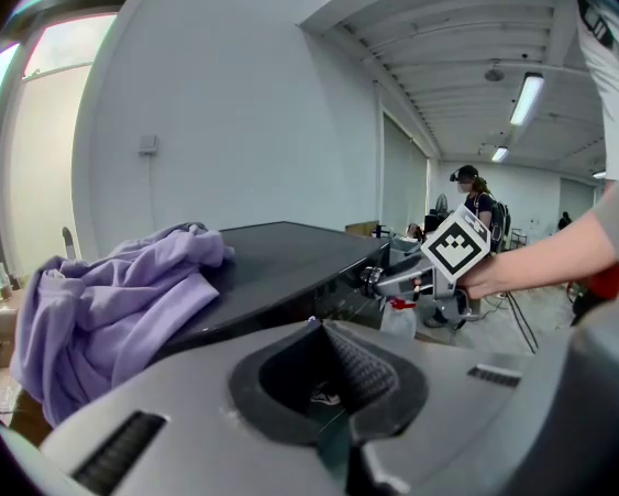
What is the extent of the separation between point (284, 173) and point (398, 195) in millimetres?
2224

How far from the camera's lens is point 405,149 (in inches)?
91.68

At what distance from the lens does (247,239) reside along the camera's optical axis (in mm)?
428

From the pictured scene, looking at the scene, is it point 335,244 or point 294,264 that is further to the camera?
point 335,244

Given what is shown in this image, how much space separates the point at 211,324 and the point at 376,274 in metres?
0.264

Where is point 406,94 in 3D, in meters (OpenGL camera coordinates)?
(1.327, 2.188, -1.569)

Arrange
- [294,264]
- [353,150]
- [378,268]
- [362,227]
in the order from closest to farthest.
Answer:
[294,264]
[378,268]
[353,150]
[362,227]

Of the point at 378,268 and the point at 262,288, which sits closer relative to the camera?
the point at 262,288

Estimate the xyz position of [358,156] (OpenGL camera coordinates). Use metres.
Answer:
(0.444, 0.839, -1.351)

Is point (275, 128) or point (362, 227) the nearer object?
point (275, 128)

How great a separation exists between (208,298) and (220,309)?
0.019 meters

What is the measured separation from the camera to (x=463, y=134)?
7.231ft

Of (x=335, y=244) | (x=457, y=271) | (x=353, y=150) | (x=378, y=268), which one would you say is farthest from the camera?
(x=353, y=150)

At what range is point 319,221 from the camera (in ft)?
3.978

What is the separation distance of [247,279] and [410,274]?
234 mm

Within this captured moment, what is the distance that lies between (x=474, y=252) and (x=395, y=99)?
2529 mm

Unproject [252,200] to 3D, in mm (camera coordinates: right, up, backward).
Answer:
(-310, 252, -857)

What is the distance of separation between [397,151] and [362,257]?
2.709m

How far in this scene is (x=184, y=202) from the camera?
2.118 ft

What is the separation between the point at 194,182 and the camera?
64.9cm

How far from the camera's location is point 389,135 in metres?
1.906

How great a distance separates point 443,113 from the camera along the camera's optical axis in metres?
1.772

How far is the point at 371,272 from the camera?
11.40 inches
